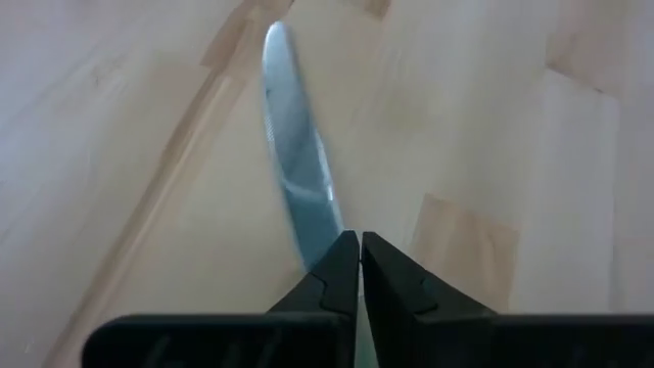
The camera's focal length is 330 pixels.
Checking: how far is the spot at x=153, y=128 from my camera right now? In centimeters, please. 13 cm
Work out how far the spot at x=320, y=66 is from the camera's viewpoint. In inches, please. 6 in
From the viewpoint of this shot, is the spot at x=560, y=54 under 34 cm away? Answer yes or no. yes
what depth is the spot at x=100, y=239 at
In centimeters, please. 11 cm
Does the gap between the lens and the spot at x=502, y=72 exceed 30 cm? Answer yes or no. no
